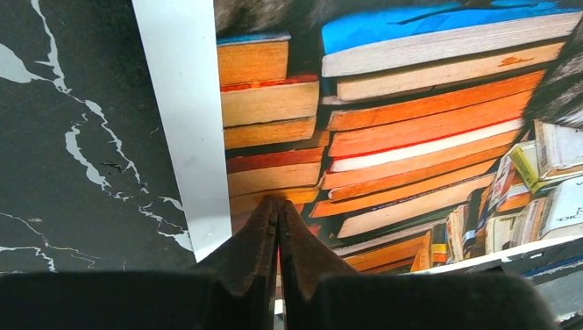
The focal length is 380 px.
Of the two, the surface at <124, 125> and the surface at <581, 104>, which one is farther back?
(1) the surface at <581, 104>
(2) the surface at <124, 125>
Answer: 1
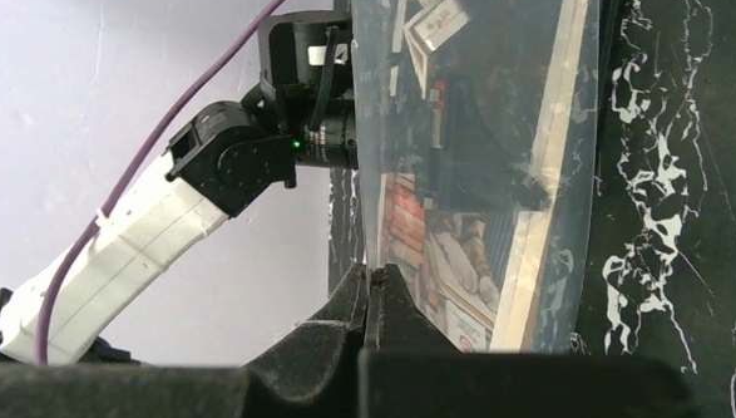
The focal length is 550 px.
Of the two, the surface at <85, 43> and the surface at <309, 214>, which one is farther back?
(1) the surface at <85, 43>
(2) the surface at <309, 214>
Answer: 2
